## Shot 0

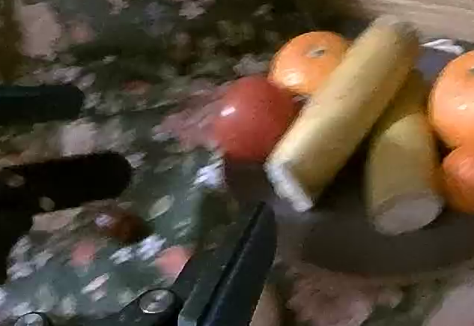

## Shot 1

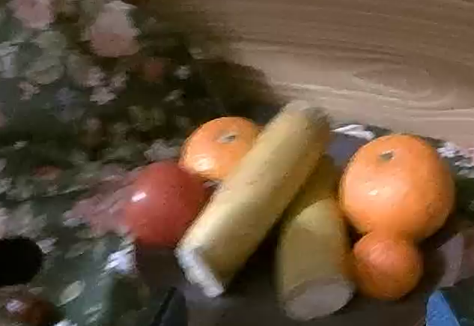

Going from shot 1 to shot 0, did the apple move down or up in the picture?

Up

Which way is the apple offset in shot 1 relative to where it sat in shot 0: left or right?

Left

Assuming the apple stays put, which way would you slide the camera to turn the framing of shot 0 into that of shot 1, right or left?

Right

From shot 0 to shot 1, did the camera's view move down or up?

Up

